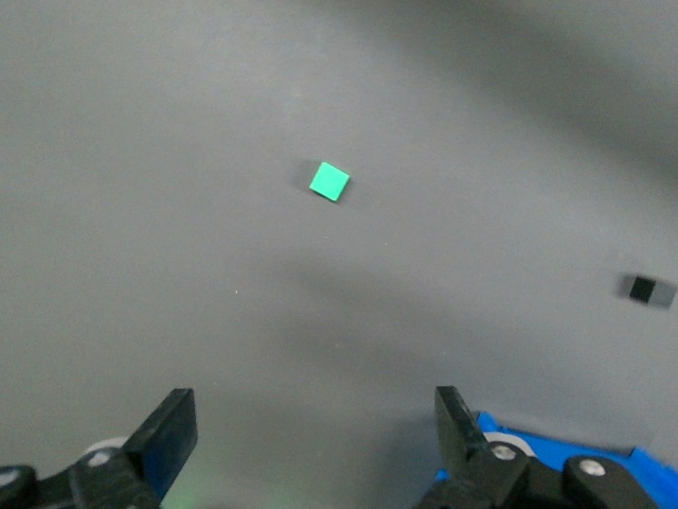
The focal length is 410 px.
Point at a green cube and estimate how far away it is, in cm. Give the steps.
Location: (331, 180)
Edges: (316, 174), (343, 189)
Apparent size = √((343 - 316)² + (189 - 174)²) = 31 px
Real size ≈ 3.8 cm
Depth = focal length × real size / apparent size = 410 × 3.8 / 31 = 50.3 cm
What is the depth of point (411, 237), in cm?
55.2
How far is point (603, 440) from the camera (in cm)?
64.5
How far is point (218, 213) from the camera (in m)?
0.530
